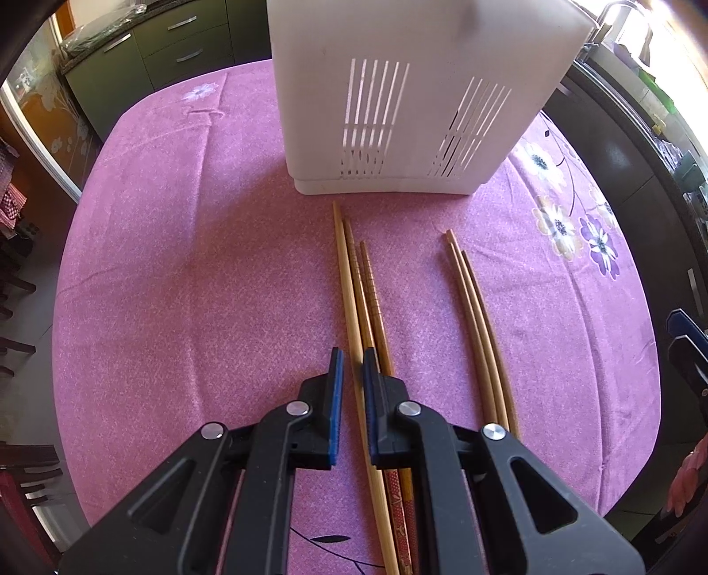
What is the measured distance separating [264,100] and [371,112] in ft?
0.546

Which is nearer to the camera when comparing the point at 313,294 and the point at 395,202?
the point at 313,294

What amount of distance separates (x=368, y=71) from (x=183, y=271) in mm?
145

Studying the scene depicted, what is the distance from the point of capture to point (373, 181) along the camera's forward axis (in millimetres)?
158

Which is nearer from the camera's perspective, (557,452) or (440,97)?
(440,97)

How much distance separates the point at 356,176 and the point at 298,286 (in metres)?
0.072

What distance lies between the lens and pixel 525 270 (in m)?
0.163

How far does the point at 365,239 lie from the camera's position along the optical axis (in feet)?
0.521

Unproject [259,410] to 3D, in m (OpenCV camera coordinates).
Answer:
(-0.046, 0.061, 0.122)

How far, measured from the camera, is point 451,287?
0.504 ft

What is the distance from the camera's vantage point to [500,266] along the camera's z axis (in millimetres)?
162

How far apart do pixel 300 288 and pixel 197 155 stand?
147 millimetres

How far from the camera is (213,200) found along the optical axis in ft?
0.525

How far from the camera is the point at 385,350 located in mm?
136

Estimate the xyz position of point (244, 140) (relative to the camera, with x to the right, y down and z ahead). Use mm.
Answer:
(-85, -118, 181)

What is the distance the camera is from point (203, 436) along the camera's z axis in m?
0.061

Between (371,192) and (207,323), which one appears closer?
(207,323)

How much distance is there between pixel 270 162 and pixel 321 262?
8.9 cm

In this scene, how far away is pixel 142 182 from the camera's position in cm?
16.3

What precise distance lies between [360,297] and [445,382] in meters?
0.066

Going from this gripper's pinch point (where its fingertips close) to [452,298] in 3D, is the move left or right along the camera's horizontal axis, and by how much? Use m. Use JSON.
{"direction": "right", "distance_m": 0.059}

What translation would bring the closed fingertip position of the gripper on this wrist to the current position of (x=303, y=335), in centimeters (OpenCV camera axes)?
(-2.5, -1.2, 0.7)

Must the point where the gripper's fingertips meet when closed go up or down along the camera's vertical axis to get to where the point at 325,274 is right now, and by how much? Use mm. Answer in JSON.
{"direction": "up", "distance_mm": 43}

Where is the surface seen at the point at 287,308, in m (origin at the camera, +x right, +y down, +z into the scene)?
(-0.034, 0.010, 0.141)

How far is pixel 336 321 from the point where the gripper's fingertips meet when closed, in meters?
0.022
